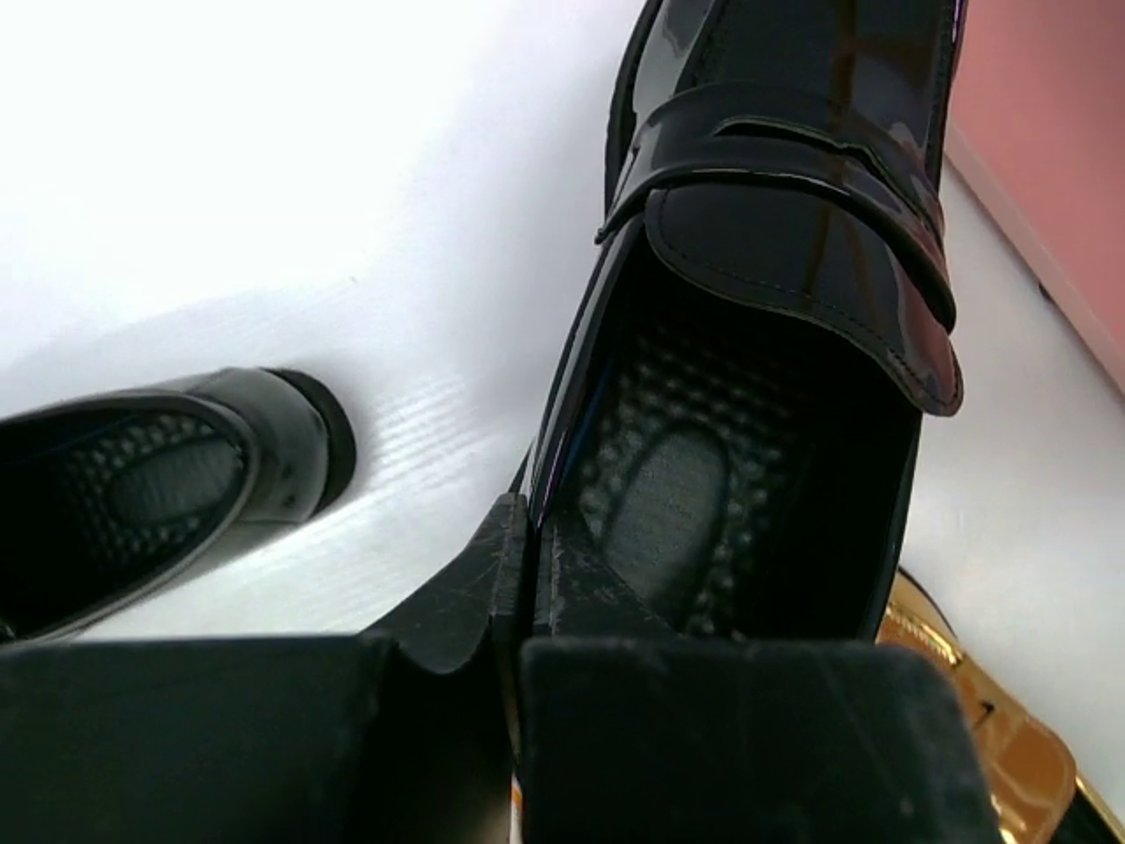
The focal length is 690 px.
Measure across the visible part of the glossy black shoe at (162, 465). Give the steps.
Real span ≈ 6.2 cm
Opposite edges: (145, 390), (186, 568)
Apparent span = sqrt((186 - 145)^2 + (568 - 390)^2) = 183 px
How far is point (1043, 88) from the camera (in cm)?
31.1
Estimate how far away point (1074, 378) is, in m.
0.34
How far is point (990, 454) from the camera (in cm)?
34.2
